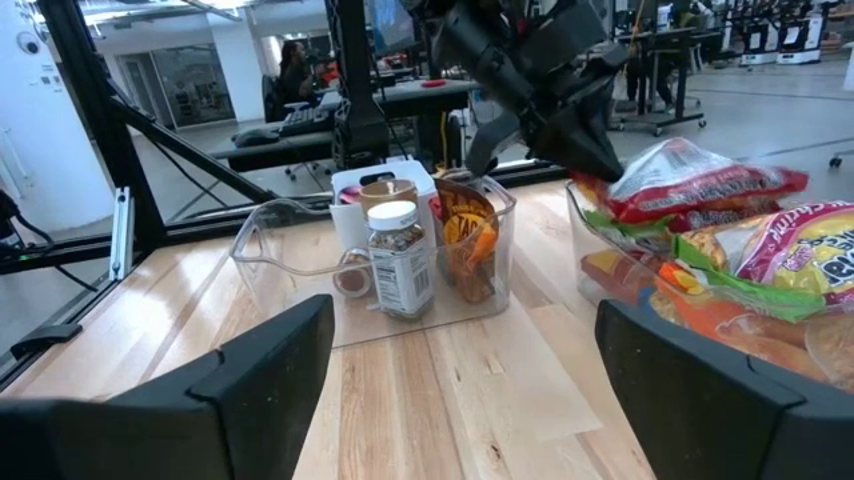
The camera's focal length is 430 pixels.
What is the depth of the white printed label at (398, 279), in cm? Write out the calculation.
Actual size ≈ 4.9 cm
Edges: (376, 283), (429, 274)
Size in pixels = √((429 - 376)² + (283 - 274)²) = 54 px
Depth = focal length × actual size / size in pixels = 430 × 4.9 / 54 = 39.0 cm
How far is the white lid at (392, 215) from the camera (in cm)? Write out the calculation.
Actual size ≈ 4.3 cm
Edges: (368, 215), (416, 215)
Size in pixels = 416 - 368 = 48 px
Depth = focal length × actual size / size in pixels = 430 × 4.3 / 48 = 38.5 cm
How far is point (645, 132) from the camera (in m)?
4.456
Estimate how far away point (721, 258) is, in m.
0.264
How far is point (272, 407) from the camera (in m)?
0.074
